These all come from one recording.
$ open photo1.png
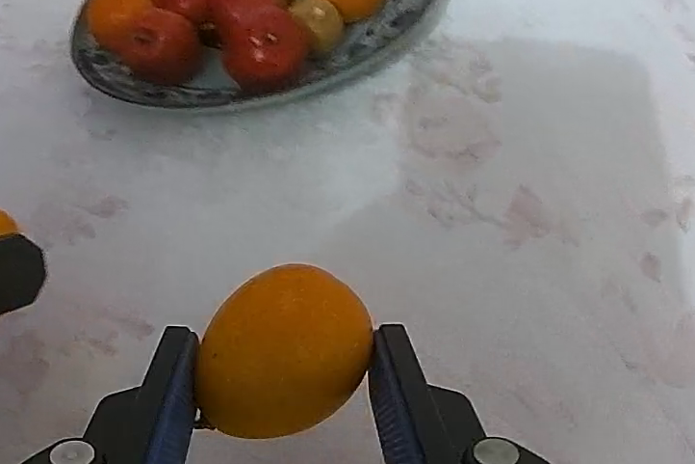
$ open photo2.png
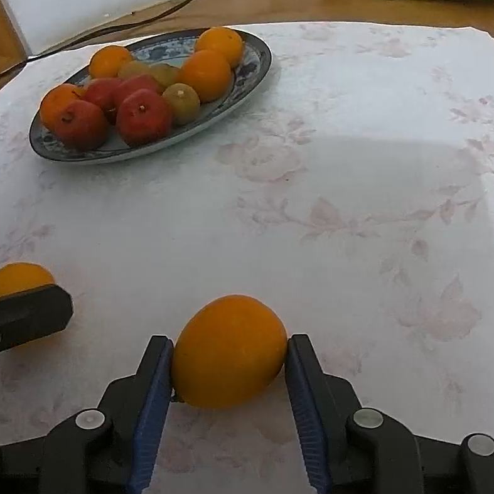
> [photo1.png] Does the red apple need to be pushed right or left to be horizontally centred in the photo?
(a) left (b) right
b
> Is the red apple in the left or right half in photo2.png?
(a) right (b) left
b
